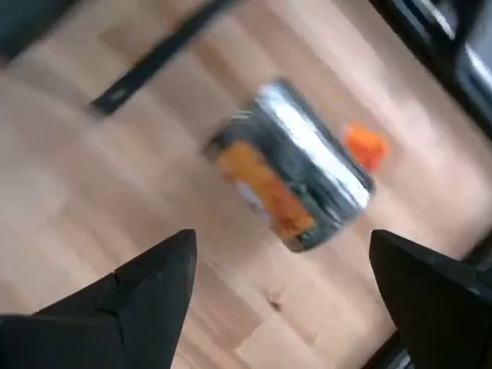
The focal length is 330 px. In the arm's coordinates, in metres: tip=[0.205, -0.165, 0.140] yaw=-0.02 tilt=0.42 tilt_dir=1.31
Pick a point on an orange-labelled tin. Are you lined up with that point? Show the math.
Orange-labelled tin: pixel (290, 195)
Spot straight below the gripper: (251, 217)
Gap right in the image ~ 0.015 m
Gap up in the image ~ 0.016 m
Image right, in the arm's axes = (cos(yaw), sin(yaw)) = (cos(-0.02), sin(-0.02)) = (1.000, -0.020)
Image up, in the arm's axes = (-sin(yaw), cos(yaw)) = (0.020, 1.000)
Move = gap right * image right + gap up * image up = 0.015 * (1.000, -0.020) + 0.016 * (0.020, 1.000) = (0.015, 0.016) m
Target = tip + move = (0.205, -0.165) + (0.015, 0.016) = (0.220, -0.149) m
Distance to move = sqrt(0.015**2 + 0.016**2) = 0.022 m
Lined up (within 0.02 m)? 0.022 >= 0.02, so no
